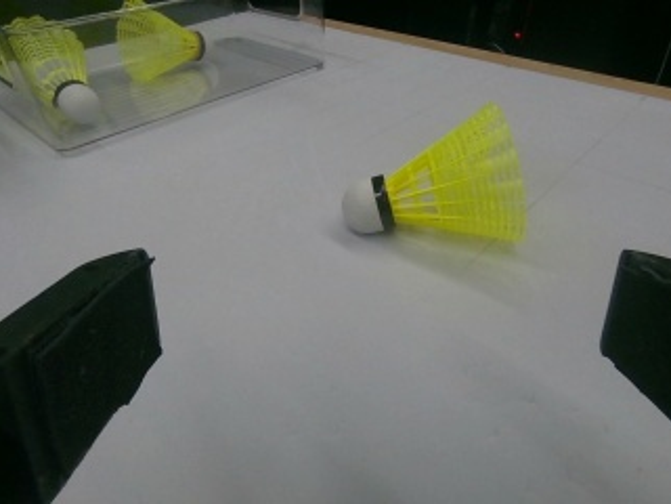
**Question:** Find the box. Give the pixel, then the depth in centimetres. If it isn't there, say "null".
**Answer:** [244, 64], 38.2 centimetres

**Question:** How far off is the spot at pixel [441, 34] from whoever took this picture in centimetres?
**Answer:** 138.6

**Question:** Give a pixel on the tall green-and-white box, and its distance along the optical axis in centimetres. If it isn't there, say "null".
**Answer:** null

